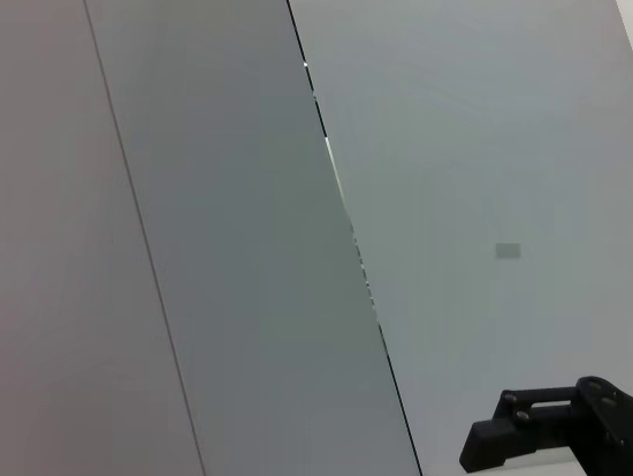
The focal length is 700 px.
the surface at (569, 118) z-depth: 33.8 in
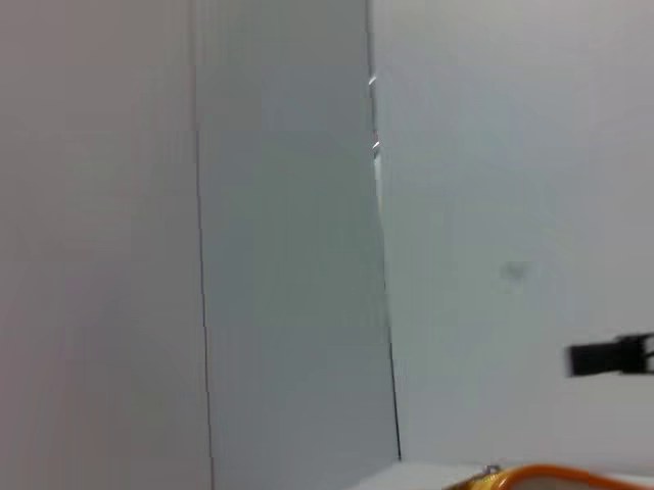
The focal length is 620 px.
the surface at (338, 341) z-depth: 33.6 in
